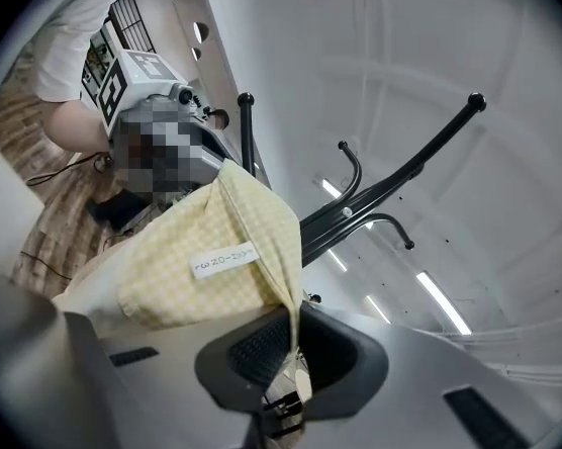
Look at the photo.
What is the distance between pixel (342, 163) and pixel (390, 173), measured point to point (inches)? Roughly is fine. Around 45in.
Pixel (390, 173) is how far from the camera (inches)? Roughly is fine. The camera is 84in from pixel (390, 173).
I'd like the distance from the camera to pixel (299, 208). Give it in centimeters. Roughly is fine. About 518cm from the camera.
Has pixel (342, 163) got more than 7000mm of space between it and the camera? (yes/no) No.
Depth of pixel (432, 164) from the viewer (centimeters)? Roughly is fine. Its depth is about 144cm.
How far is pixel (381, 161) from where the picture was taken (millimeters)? Roughly 2196mm.
